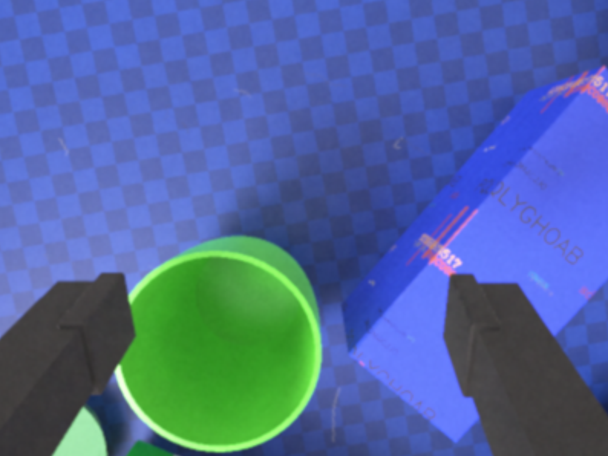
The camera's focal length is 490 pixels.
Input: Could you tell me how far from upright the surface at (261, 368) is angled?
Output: 11°
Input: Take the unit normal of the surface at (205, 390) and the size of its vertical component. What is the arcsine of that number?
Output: 5°
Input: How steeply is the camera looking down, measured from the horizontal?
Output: 82°
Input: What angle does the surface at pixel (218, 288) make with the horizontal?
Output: 0°
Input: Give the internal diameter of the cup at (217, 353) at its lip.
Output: 0.056 m
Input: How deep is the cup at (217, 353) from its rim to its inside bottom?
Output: 0.059 m
